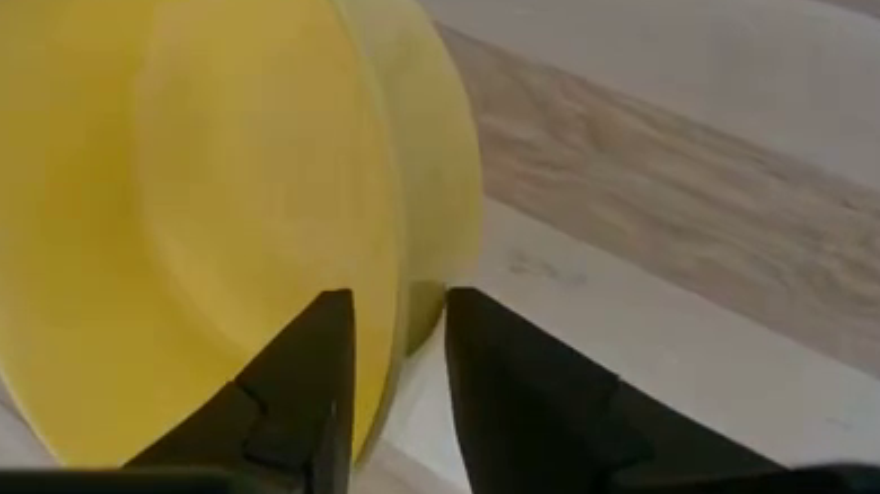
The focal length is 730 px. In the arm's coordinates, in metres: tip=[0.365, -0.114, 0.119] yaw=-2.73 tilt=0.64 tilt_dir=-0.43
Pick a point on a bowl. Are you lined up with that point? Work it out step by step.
Bowl: pixel (177, 172)
Spot straight below the gripper: (563, 303)
Error right in the image ≈ -0.067 m
Error up in the image ≈ 0.031 m
Image right, in the arm's axes = (cos(yaw), sin(yaw)) = (cos(-2.73), sin(-2.73)) = (-0.916, -0.400)
Image up, in the arm's axes = (-sin(yaw), cos(yaw)) = (0.400, -0.916)
Move = error right · image right + error up · image up = -0.067 · (-0.916, -0.400) + 0.031 · (0.400, -0.916) = (0.074, -0.002) m
Goal = tip + move = (0.365, -0.114) + (0.074, -0.002) = (0.439, -0.116) m
Distance to move = √(0.074² + (-0.002)²) = 0.074 m
Lined up (within 0.02 m)? 0.074 ≥ 0.02, so no
